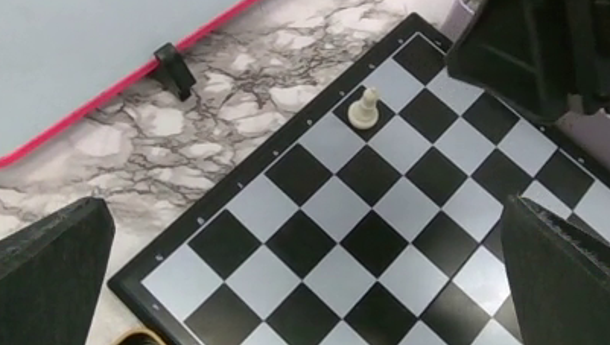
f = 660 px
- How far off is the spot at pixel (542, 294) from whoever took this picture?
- 12.0 centimeters
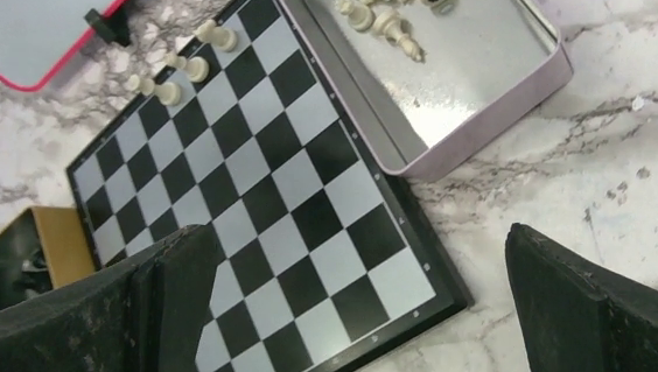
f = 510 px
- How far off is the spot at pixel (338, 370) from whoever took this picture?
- 31.8 centimeters
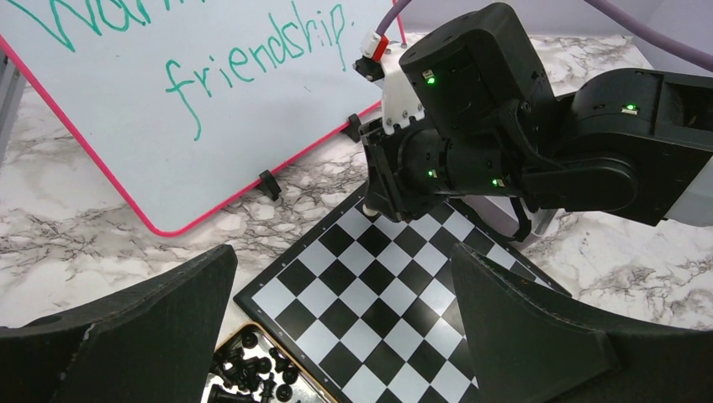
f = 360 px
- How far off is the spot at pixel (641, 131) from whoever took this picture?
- 18.0 centimeters
